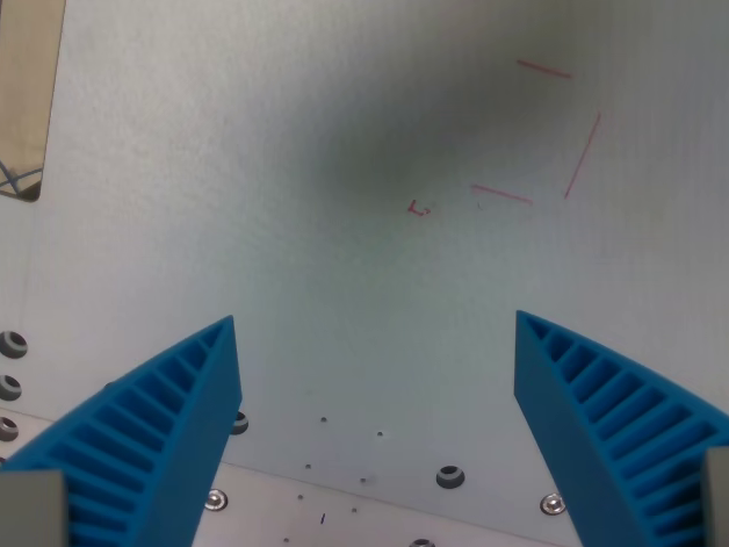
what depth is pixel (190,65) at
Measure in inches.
13.7 in

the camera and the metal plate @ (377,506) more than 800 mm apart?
No

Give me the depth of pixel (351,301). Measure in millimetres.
401 mm

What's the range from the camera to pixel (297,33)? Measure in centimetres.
34.3 cm

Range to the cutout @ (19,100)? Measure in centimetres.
35.6 cm

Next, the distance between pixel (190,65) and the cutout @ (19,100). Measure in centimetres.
8.9 cm

